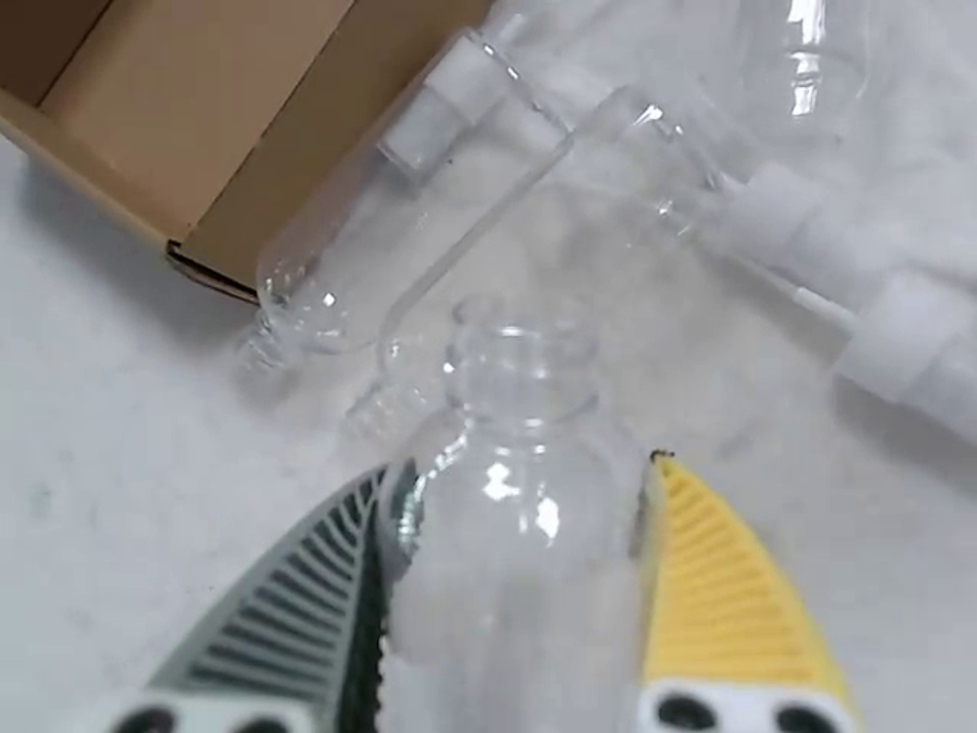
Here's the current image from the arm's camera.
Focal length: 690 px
Would the cardboard box at x=199, y=115 mostly fit inside a crop of the image's left half?
Options: no | yes
-> yes
Which side should I shove the cardboard box at x=199, y=115 from, left or right, so it slides out of the frame across the more distant side edge?
Options: left | right
-> left
